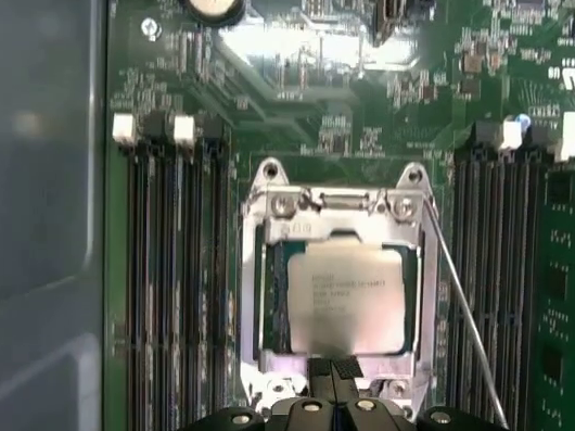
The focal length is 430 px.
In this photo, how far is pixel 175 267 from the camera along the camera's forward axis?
0.550 ft

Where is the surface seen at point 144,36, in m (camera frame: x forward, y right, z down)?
(0.166, -0.055, -0.069)

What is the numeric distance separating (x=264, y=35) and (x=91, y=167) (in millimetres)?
82

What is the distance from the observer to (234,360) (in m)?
0.169

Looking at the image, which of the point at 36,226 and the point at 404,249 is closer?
the point at 36,226

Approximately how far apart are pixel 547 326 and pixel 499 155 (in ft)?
0.220

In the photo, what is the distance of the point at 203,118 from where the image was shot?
15.0 centimetres

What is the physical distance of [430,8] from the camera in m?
0.165

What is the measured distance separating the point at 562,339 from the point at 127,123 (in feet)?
0.563

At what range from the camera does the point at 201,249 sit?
167 millimetres

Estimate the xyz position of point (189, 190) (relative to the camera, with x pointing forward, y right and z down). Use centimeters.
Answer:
(16.6, -3.7, -1.0)

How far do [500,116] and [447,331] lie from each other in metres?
0.089

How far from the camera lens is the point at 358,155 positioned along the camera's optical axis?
168mm

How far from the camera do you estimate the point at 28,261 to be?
126 millimetres

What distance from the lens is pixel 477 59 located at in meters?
0.166

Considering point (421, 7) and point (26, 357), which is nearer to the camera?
point (26, 357)

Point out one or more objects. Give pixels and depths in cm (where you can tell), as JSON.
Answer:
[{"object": "motherboard", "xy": [318, 87], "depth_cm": 16.7}, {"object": "thin wire lever", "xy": [473, 329]}, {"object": "cpu", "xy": [348, 295], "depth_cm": 16.2}]

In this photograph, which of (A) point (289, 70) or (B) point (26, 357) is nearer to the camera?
(B) point (26, 357)
